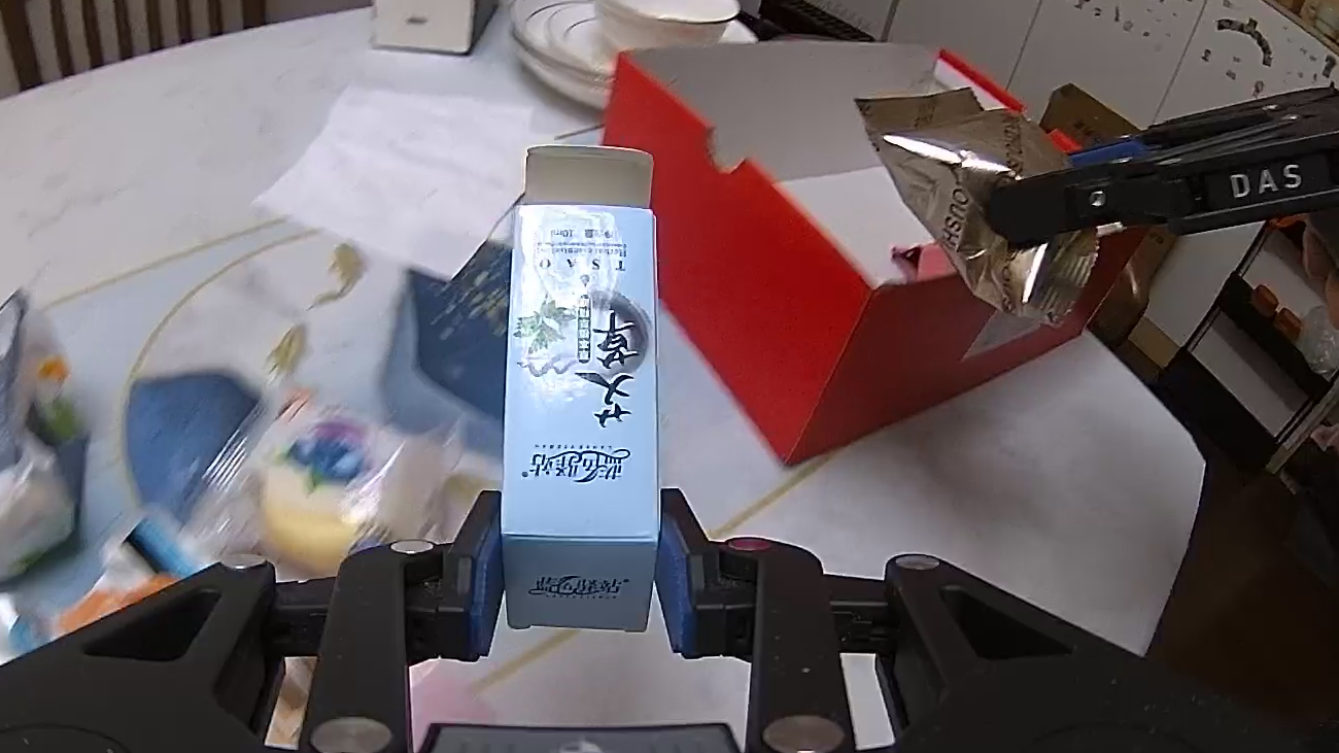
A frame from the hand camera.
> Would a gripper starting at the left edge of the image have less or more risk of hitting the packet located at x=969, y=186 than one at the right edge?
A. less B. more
A
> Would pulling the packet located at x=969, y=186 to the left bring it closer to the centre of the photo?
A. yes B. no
A
